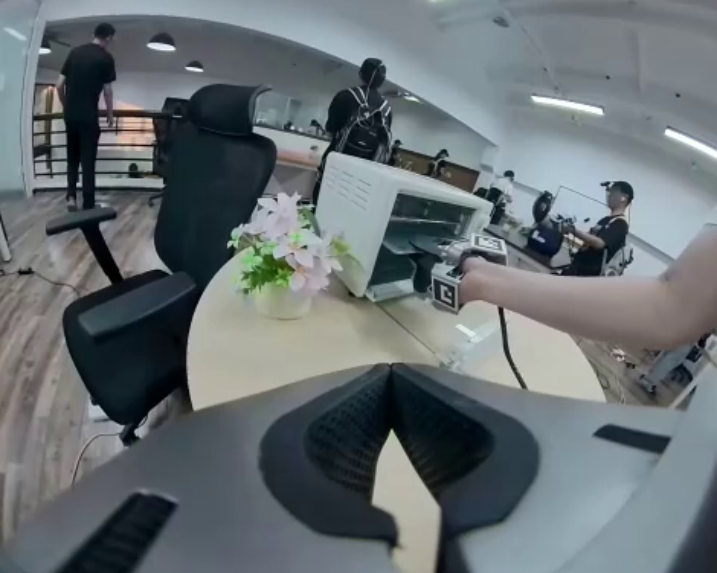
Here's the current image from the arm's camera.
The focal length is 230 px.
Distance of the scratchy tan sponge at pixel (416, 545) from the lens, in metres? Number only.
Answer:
Not in this picture
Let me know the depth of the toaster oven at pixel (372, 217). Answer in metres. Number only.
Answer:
0.405
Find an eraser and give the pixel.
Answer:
Not in frame
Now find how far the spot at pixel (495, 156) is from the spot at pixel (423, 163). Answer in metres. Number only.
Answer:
1.816
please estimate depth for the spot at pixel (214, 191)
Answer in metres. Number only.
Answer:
0.604
